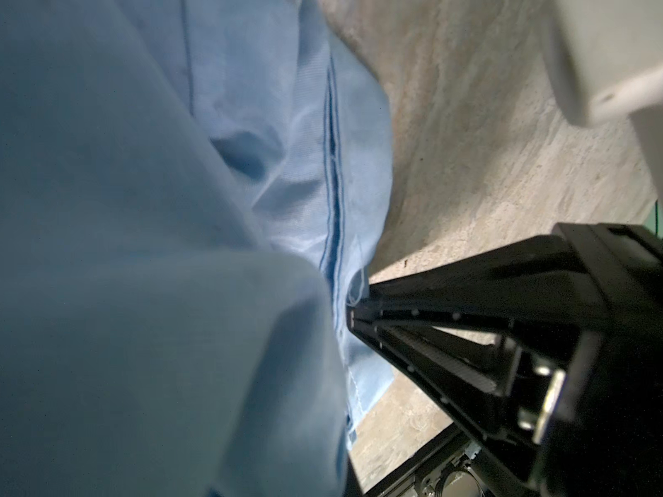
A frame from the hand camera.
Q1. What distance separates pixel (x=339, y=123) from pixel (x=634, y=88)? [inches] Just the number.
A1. 2.6

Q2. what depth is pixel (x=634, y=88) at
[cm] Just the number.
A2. 6.1

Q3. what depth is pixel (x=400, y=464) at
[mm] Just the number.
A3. 292

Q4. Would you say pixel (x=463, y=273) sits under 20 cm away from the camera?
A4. Yes

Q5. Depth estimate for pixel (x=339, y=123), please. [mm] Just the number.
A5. 96

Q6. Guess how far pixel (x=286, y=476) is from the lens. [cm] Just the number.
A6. 6.2

